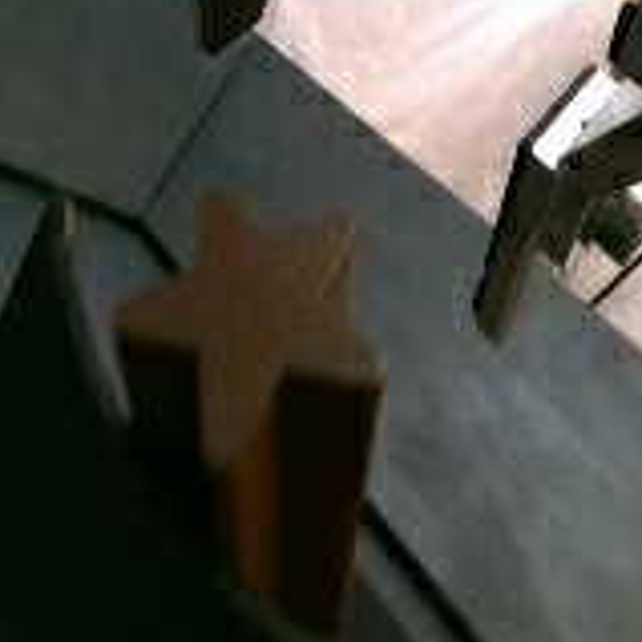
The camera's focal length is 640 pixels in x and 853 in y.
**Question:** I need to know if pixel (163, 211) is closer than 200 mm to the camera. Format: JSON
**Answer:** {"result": false}

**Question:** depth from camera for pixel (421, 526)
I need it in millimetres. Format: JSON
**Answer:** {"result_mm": 341}

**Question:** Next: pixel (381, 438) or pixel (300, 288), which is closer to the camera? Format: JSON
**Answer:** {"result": "pixel (300, 288)"}

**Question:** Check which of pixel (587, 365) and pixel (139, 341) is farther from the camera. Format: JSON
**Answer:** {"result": "pixel (587, 365)"}

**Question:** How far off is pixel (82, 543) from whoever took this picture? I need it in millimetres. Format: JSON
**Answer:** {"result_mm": 138}

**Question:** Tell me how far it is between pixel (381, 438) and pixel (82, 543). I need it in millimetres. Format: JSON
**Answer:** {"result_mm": 254}

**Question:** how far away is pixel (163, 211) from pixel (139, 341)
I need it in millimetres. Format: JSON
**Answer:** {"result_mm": 354}

